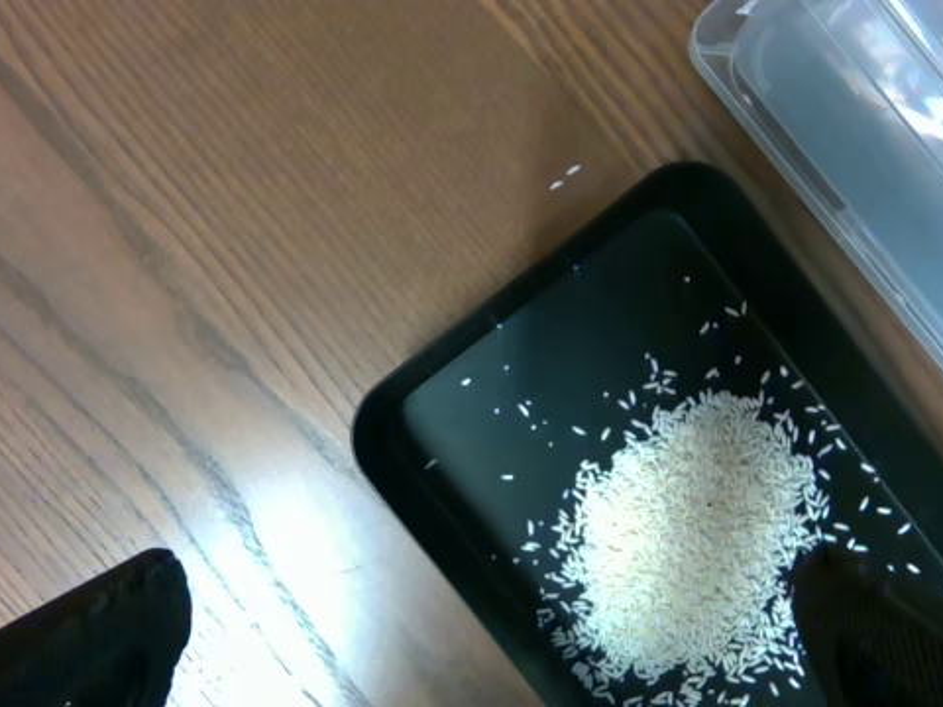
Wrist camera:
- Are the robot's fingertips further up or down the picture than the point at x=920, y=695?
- In the picture, the robot's fingertips appear further up.
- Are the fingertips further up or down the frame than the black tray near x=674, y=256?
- The fingertips are further down in the frame.
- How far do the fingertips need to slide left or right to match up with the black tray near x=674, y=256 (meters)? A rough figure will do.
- To be in line with the black tray near x=674, y=256, the fingertips should slide 0.09 m right.
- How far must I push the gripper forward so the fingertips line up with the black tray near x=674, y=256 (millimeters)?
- The forward offset of the black tray near x=674, y=256 from the gripper's fingertips along the approach axis is 208 mm.
